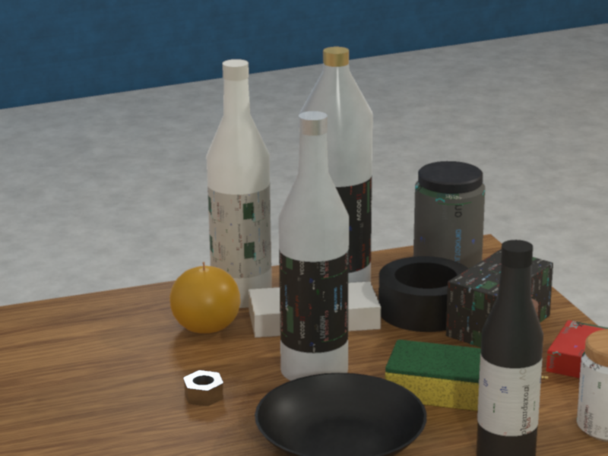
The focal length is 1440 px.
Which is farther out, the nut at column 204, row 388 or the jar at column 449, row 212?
the jar

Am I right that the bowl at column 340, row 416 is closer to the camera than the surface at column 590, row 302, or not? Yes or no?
yes

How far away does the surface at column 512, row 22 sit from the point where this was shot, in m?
5.37 m

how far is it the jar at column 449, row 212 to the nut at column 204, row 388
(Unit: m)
0.44 m

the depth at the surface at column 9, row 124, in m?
4.50 m

